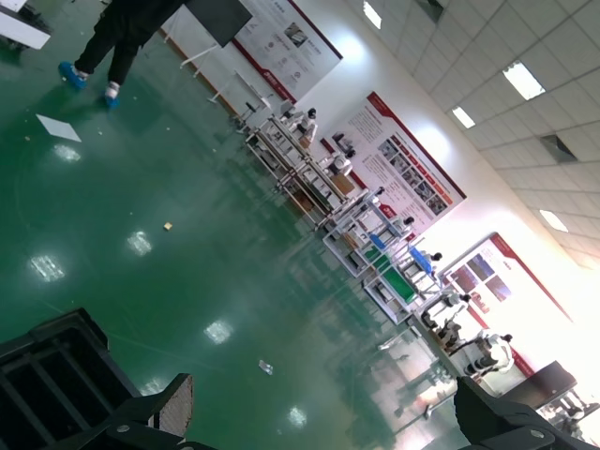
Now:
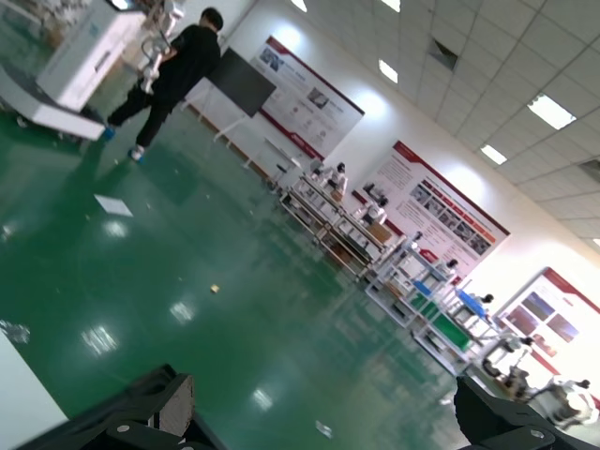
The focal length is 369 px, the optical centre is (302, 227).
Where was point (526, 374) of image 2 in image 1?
[459, 327]
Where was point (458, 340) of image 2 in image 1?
[404, 293]
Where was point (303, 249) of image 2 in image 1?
[265, 193]
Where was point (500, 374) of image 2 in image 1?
[435, 326]
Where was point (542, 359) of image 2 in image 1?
[476, 314]
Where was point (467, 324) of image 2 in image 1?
[414, 279]
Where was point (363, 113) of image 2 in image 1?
[341, 58]
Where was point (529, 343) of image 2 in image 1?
[466, 300]
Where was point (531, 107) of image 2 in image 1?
[505, 73]
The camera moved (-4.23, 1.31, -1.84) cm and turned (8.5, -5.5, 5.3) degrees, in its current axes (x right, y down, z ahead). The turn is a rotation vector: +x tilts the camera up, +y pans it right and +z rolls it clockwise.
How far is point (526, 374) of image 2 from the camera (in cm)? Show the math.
Same point in image 1: (459, 327)
Lens distortion: small
With the camera's turn undone = (459, 327) rotated by (-8.5, 5.5, -5.3) degrees = (525, 377)
Shift in y = 377 - 374 = 3 px, too small to triangulate
Estimated depth: about 421.8 cm
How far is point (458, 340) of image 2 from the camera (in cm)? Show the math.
Same point in image 1: (404, 293)
Lens distortion: small
With the camera's turn undone = (404, 293) rotated by (-8.5, 5.5, -5.3) degrees = (457, 342)
Shift in y = 342 - 340 = 2 px, too small to triangulate
Estimated depth: about 612.2 cm
